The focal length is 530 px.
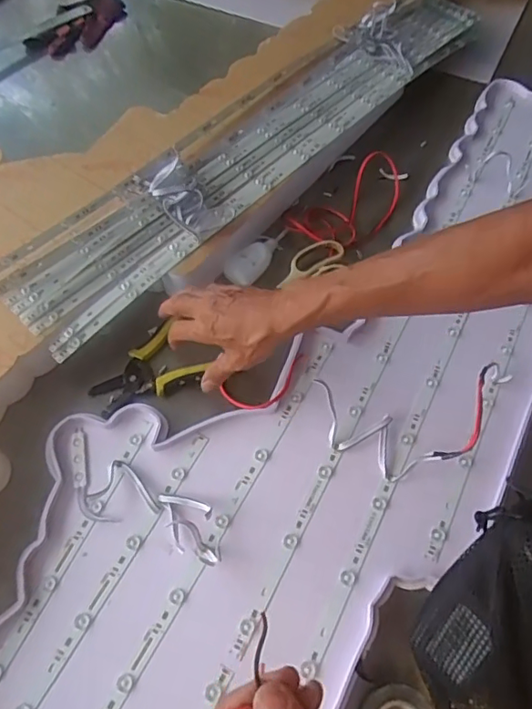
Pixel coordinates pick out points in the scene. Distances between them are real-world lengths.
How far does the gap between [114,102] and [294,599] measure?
0.83 m

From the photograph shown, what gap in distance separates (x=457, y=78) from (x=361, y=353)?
1.953 ft

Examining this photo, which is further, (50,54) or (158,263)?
(50,54)

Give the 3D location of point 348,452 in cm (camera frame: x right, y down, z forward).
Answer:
(8.6, 10.2, 56.4)

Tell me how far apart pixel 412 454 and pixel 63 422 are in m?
0.37

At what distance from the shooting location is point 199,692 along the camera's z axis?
457mm

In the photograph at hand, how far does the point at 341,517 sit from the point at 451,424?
16.4 cm

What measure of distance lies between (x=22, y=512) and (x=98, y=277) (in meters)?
0.27

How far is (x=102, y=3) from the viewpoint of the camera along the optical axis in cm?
104.0

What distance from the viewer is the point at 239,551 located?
514 mm

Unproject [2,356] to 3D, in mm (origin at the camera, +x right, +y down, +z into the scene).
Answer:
(-282, 2, 564)

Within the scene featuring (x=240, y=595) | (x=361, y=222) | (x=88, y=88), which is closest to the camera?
(x=240, y=595)

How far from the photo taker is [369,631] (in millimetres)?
477

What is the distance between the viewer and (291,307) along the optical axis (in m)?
0.48

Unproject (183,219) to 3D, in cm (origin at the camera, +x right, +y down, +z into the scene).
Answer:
(-10.4, -17.1, 66.7)

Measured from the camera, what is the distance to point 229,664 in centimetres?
46.7

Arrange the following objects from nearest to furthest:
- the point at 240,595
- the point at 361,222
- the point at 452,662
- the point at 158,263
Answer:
1. the point at 452,662
2. the point at 240,595
3. the point at 158,263
4. the point at 361,222

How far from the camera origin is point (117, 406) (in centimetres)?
58.7

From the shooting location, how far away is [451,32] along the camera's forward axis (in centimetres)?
91.8

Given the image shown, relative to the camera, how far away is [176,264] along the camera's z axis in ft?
2.09

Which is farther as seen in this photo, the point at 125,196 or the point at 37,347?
the point at 125,196

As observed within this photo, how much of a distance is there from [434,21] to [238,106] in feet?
1.37

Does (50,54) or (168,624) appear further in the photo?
(50,54)
